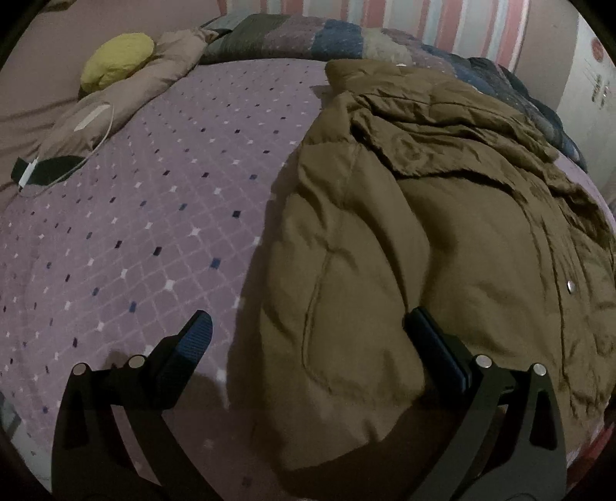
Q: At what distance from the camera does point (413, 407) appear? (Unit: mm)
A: 75 mm or so.
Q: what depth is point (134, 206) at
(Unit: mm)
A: 193 mm from the camera.
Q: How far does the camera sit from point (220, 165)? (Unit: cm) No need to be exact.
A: Maybe 23 cm.
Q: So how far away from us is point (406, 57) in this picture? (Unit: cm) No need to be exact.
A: 51 cm or so.
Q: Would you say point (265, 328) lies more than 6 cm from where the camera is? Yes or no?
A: Yes.
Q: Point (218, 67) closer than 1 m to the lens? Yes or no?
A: Yes.
